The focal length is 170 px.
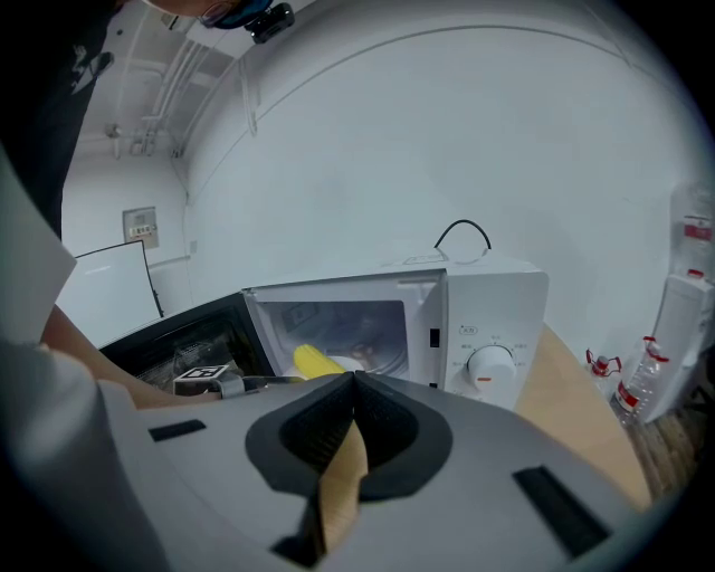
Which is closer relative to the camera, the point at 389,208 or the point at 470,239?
the point at 470,239

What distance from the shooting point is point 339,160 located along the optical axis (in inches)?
25.80

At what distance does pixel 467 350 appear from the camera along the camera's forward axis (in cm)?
11.5

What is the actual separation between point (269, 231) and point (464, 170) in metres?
1.013

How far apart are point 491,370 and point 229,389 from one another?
0.842ft

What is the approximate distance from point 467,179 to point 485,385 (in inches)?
26.51

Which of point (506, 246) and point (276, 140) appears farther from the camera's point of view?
point (276, 140)

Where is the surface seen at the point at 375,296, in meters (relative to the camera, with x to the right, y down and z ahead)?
(0.019, 0.011, 0.171)

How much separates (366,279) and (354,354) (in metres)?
0.241

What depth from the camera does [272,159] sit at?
0.801 m

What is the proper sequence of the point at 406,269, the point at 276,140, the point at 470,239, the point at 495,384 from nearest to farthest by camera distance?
the point at 495,384, the point at 406,269, the point at 470,239, the point at 276,140

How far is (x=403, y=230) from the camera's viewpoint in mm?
631

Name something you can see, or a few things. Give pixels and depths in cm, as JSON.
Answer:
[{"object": "open microwave", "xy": [447, 324], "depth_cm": 12.3}]

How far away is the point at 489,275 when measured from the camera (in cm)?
9.5

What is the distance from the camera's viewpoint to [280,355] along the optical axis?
0.314m

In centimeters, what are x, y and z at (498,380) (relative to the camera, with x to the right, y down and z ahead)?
(10.7, 7.2, 9.6)

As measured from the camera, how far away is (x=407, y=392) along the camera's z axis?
7.6 cm

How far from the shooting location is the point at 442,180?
0.525 meters
